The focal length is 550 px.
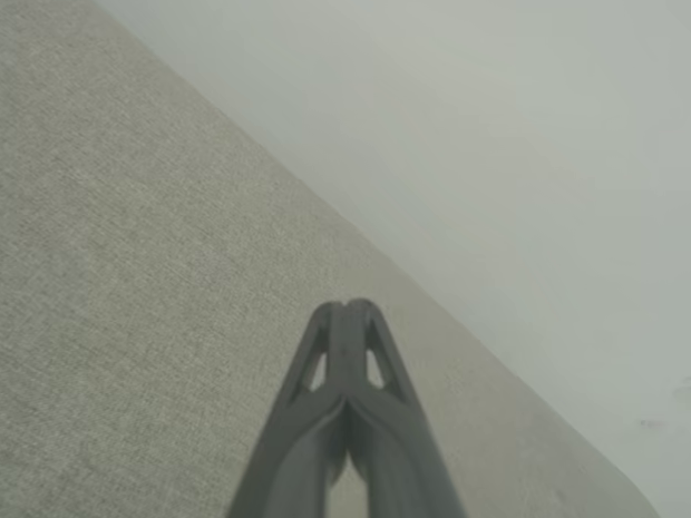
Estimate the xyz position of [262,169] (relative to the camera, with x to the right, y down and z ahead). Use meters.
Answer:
(-0.057, -0.062, 0.386)

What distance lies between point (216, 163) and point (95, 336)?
16.6 cm

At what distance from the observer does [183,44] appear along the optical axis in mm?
605

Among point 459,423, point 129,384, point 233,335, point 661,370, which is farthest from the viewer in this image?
point 661,370

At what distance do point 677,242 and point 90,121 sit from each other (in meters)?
0.669

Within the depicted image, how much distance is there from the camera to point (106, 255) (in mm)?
233

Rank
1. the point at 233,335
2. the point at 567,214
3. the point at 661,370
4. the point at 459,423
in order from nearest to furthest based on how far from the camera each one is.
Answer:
the point at 233,335
the point at 459,423
the point at 567,214
the point at 661,370

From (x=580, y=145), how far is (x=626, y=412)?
0.460m

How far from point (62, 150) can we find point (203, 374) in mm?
122

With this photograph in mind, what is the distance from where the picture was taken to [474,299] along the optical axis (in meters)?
0.739

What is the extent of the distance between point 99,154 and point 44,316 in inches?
4.09

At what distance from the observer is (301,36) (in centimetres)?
58.7

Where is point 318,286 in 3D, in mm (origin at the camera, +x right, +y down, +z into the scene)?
(-16, 17, 335)

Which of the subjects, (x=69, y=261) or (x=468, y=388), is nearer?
(x=69, y=261)

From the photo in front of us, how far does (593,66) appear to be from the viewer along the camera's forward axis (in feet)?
1.868

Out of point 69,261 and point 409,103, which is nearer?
point 69,261

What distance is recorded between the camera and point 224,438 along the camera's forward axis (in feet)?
0.715

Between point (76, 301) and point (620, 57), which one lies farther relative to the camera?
point (620, 57)

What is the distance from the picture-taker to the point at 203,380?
22.8cm

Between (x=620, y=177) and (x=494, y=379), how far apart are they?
0.329 metres

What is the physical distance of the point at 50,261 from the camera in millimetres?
212

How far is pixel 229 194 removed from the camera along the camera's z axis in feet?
1.085

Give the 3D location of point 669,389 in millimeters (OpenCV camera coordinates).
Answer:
(489, 197, 793)
